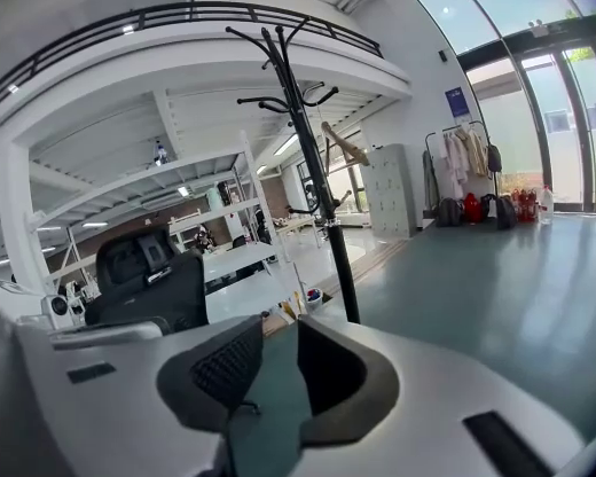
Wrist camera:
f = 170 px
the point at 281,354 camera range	1.24 metres
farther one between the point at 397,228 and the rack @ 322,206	the point at 397,228
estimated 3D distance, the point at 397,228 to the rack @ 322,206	3.50 metres
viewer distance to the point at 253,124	2.88 metres
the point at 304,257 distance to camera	3.92 metres
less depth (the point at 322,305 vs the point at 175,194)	the point at 322,305
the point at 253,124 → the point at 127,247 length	3.34 metres
